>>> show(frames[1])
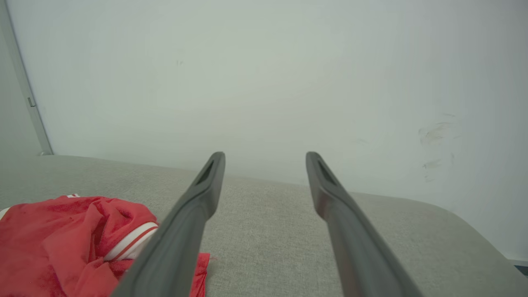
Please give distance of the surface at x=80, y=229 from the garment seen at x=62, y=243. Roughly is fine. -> 19 millimetres
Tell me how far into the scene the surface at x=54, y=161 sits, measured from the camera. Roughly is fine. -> 506 millimetres
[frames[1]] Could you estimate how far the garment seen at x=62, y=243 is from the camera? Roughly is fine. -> 188 millimetres
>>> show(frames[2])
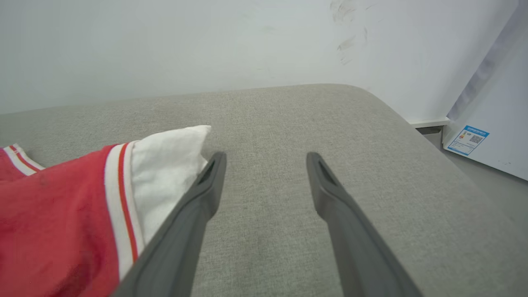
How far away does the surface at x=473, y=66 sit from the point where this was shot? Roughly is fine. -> 652 millimetres
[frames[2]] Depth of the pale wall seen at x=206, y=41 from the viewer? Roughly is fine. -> 488 millimetres
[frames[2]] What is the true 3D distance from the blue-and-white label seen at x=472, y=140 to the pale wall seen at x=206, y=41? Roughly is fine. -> 918 millimetres
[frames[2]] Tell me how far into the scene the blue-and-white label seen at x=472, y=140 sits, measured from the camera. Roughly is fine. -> 675 millimetres
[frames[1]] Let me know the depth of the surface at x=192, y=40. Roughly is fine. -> 568 millimetres
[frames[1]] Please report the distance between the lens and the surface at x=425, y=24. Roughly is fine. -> 465 millimetres
